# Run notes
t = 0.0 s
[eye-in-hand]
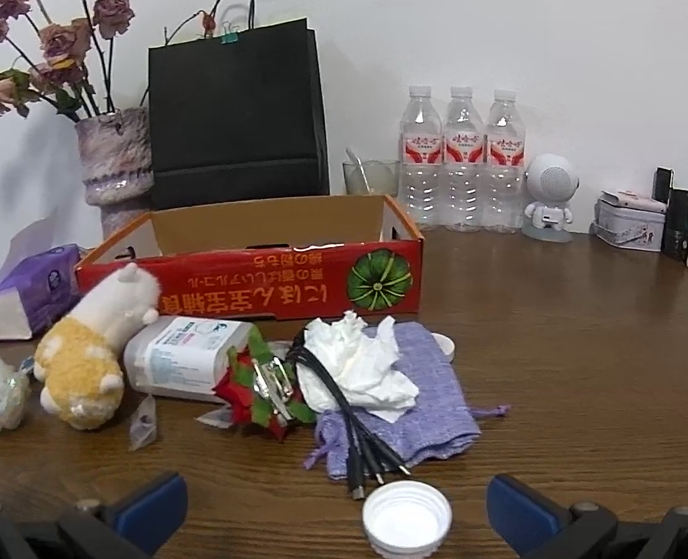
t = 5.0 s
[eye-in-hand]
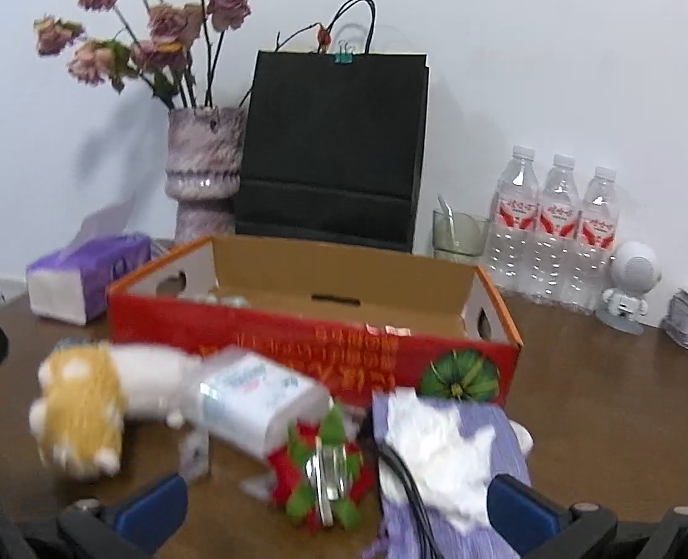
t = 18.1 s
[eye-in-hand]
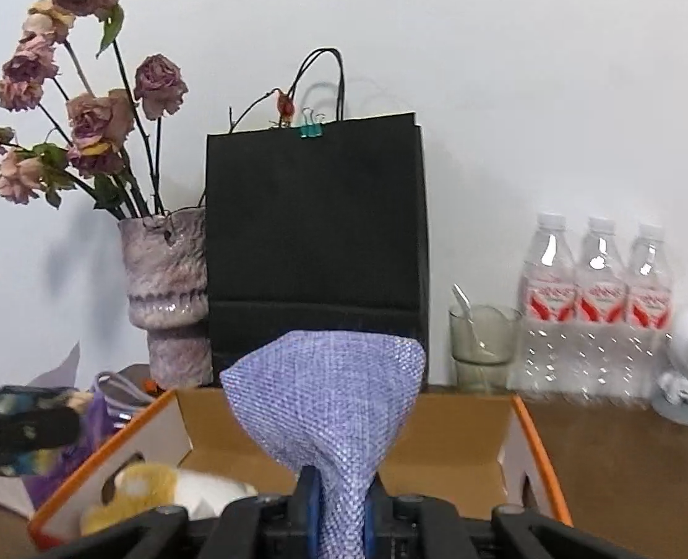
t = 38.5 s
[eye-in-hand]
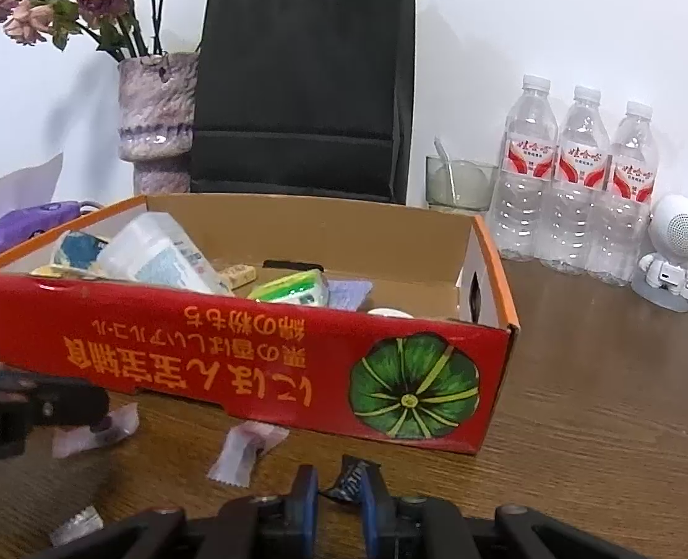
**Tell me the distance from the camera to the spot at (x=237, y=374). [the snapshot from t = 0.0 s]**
264 millimeters

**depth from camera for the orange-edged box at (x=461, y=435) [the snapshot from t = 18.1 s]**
388 millimeters

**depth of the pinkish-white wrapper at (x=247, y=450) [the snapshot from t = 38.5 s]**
194 millimeters

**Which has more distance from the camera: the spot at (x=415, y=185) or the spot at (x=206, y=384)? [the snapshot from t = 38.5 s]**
The spot at (x=415, y=185)

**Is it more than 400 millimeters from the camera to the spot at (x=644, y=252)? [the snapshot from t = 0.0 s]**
Yes

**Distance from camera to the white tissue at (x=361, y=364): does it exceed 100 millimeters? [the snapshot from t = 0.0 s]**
Yes

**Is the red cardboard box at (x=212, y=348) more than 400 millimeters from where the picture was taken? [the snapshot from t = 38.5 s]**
No

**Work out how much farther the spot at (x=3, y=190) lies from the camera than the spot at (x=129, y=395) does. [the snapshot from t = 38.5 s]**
107 millimeters

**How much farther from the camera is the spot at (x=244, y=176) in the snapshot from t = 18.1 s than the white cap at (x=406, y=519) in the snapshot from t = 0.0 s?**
325 millimeters

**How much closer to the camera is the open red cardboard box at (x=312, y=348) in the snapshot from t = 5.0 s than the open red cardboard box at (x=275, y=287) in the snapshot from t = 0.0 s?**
79 millimeters

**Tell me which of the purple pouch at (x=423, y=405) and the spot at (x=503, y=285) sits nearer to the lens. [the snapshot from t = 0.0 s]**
The purple pouch at (x=423, y=405)

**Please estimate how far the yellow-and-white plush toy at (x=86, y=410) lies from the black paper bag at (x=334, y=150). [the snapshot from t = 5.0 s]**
488 millimeters

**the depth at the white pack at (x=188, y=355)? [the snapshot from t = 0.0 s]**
294 millimeters

